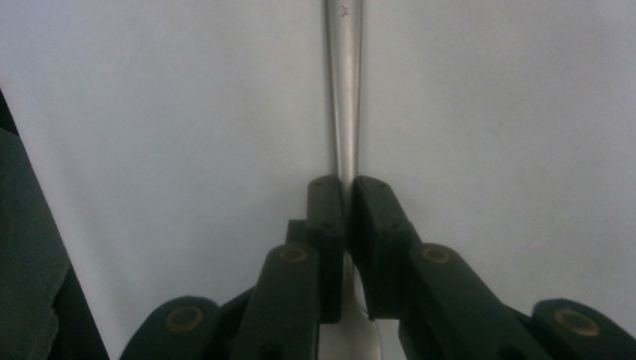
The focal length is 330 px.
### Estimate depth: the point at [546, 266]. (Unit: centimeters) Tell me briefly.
Estimated at 11.1 centimeters.

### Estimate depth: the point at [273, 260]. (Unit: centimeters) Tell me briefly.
Estimated at 6.9 centimeters.

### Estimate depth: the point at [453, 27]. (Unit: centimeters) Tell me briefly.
Estimated at 10.8 centimeters.

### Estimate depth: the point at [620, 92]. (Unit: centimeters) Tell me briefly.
Estimated at 10.8 centimeters.

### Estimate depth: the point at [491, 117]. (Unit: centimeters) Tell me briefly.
Estimated at 10.9 centimeters.

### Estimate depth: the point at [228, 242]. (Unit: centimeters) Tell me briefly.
Estimated at 11.2 centimeters.

